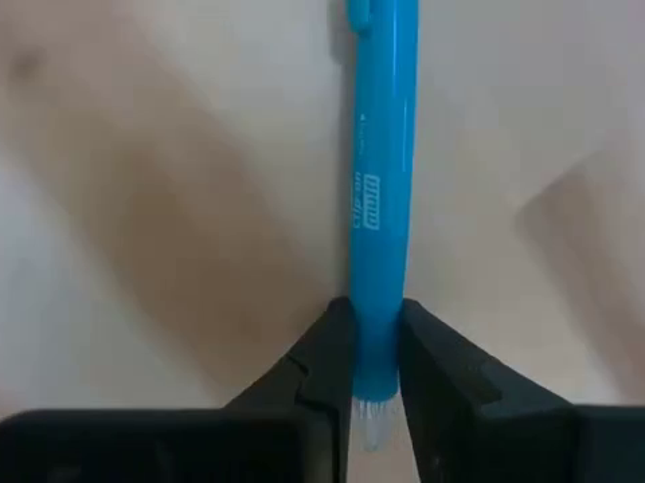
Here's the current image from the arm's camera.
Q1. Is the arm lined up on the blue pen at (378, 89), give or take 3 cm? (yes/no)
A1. no

